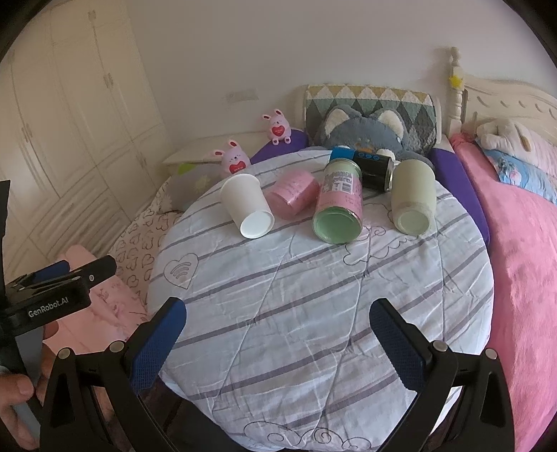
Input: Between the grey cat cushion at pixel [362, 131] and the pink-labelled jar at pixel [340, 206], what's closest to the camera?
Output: The pink-labelled jar.
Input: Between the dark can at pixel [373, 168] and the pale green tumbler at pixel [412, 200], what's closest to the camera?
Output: The pale green tumbler.
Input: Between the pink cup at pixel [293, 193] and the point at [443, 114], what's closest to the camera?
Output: The pink cup at pixel [293, 193].
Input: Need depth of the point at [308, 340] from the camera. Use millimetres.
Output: Roughly 205 mm.
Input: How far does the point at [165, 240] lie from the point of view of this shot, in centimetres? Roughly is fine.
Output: Roughly 38 cm.
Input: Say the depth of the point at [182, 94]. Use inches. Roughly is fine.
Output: Roughly 57 in.
